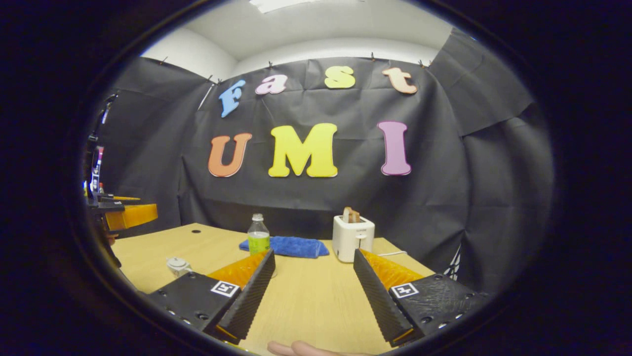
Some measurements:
Operator: Does pixel (329, 123) appear deeper in the image than pixel (400, 145)?
A: No B: Yes
Robot: B: Yes
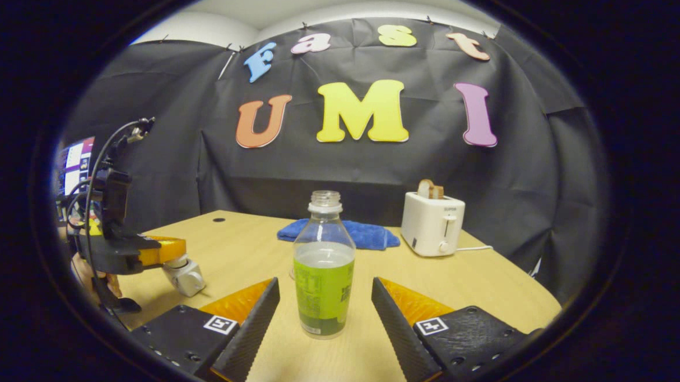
Operator: Does pixel (265, 305) appear deeper in the image than pixel (463, 134)?
A: Yes B: No
Robot: B: No
